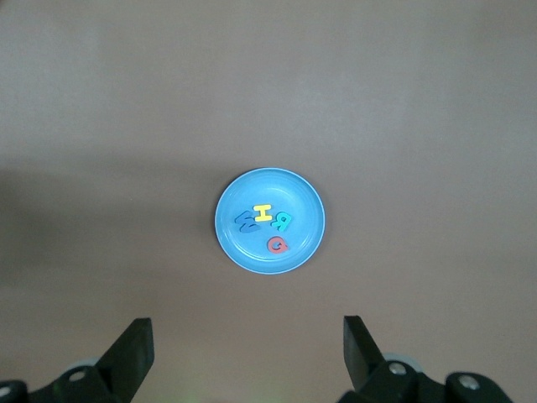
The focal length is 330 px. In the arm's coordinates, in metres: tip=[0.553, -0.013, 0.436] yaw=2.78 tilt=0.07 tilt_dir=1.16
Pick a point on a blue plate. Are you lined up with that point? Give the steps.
Blue plate: at (226, 235)
Going straight down, the gripper lands at: (262, 191)
Gap right in the picture ≈ -0.067 m
Gap up in the picture ≈ -0.080 m
Picture right, in the arm's axes = (cos(yaw), sin(yaw)) = (cos(2.78), sin(2.78)) = (-0.935, 0.354)
Picture up, in the arm's axes = (-sin(yaw), cos(yaw)) = (-0.354, -0.935)
Move = gap right × picture right + gap up × picture up = -0.067 × (-0.935, 0.354) + (-0.080) × (-0.354, -0.935) = (0.091, 0.051) m
Target = tip + move = (0.553, -0.013) + (0.091, 0.051) = (0.644, 0.038) m
Length of the move = √(0.091² + 0.051²) = 0.104 m
Lined up (within 0.02 m)? 0.104 ≥ 0.02, so no
